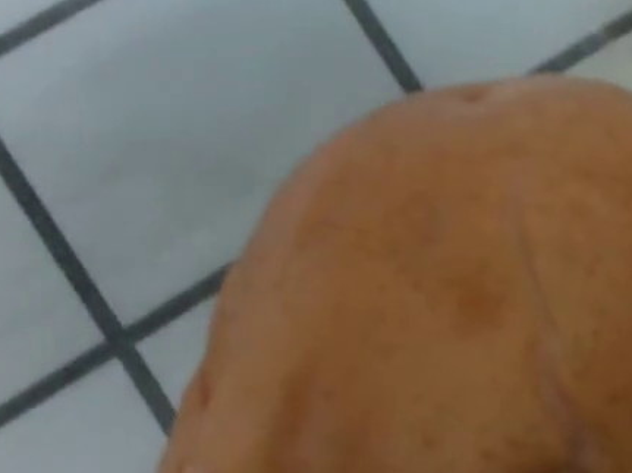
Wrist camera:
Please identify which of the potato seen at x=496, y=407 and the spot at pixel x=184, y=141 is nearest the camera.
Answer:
The potato seen at x=496, y=407
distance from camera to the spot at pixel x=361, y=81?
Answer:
0.177 m
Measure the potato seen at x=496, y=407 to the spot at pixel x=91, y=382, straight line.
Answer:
0.085 m
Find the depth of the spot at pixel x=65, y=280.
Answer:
0.173 m
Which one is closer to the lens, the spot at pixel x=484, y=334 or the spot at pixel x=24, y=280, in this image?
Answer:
The spot at pixel x=484, y=334
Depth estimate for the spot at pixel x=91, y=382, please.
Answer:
0.170 m
